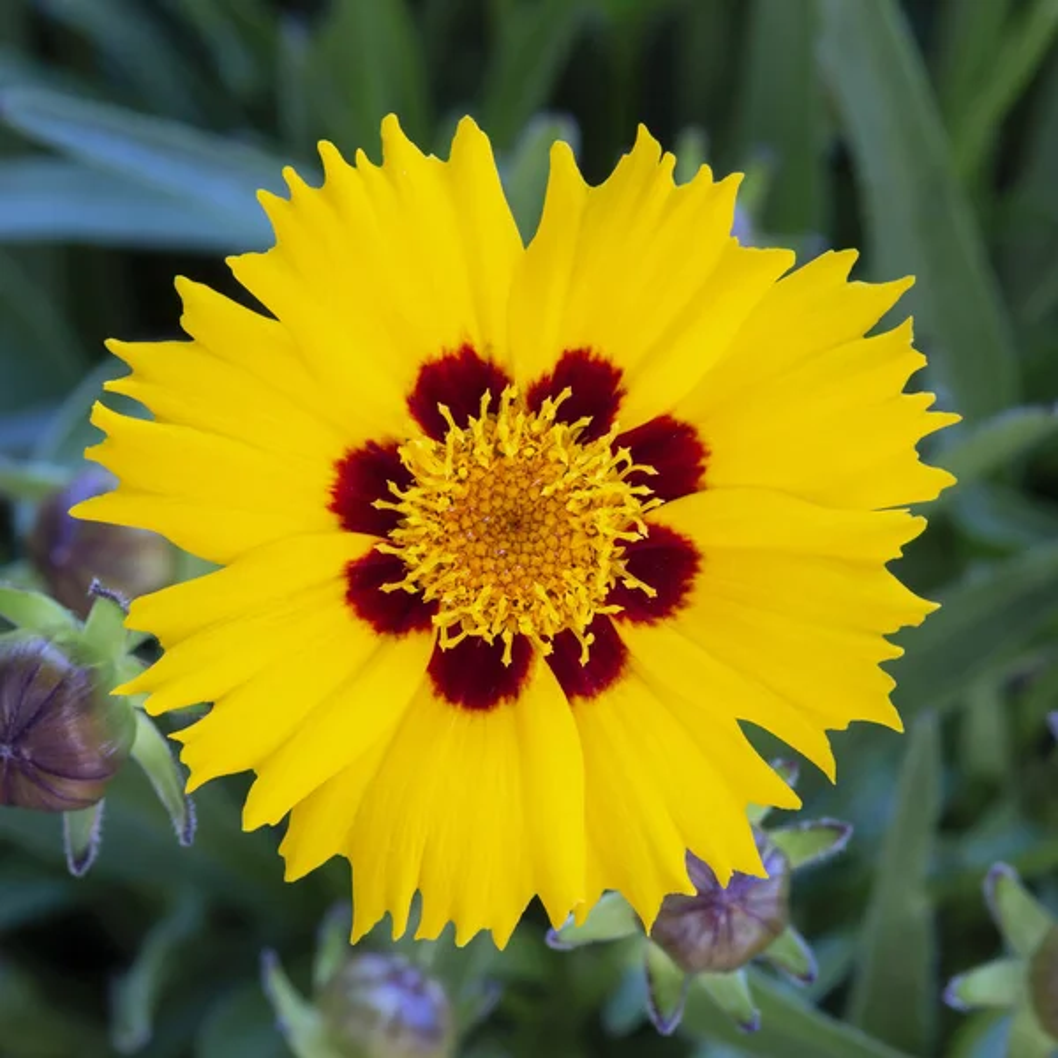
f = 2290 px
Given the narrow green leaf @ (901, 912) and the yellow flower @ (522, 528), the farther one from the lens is the narrow green leaf.
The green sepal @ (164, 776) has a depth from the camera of 13.4 centimeters.
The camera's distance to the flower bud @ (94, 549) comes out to 14.5 centimeters.
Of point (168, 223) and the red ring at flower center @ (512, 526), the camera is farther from point (168, 223).
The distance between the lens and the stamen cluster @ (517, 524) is 13.5 centimeters.
